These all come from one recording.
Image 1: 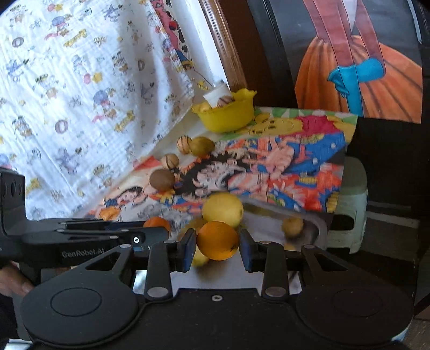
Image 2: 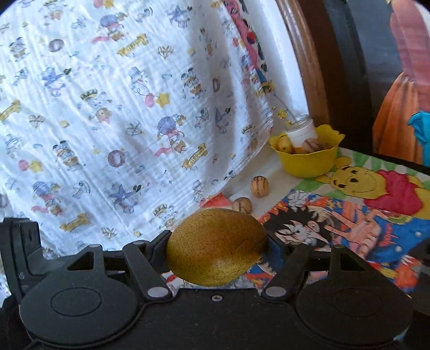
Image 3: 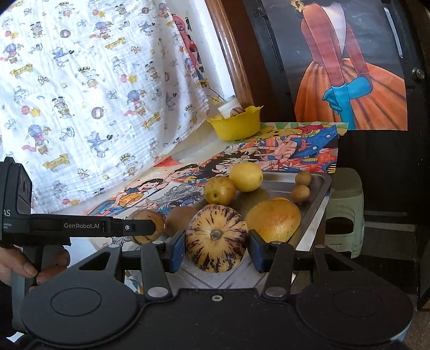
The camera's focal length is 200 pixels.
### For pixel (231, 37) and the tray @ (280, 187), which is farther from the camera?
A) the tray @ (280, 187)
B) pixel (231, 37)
B

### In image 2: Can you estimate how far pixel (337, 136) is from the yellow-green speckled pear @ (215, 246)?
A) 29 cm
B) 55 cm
B

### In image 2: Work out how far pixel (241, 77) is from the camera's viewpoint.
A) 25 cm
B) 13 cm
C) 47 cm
C

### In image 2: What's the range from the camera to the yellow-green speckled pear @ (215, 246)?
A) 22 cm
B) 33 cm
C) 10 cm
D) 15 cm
C

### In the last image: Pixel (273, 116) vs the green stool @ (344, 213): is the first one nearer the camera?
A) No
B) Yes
A

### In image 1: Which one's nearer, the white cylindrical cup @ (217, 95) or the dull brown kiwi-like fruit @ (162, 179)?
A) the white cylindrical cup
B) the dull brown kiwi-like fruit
B

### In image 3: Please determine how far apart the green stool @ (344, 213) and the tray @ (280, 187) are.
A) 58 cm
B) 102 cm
A

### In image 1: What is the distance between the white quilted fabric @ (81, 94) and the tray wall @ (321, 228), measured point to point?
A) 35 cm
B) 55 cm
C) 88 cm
B

